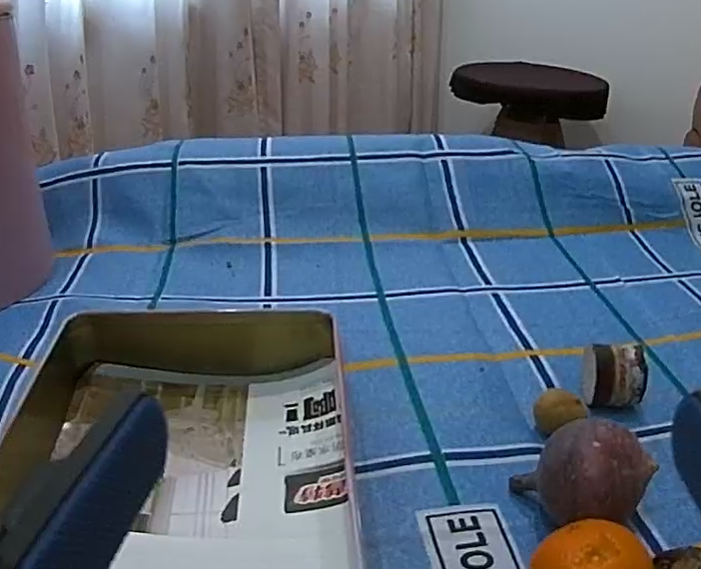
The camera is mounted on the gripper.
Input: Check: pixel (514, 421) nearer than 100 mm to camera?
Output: no
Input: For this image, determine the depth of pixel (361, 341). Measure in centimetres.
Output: approximately 37.0 cm
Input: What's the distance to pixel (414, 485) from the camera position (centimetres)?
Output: approximately 26.8 cm
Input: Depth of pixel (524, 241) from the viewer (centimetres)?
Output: approximately 48.2 cm
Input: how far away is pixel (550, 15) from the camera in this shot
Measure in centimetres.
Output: approximately 231.8 cm
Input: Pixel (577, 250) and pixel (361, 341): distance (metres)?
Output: approximately 0.210 m
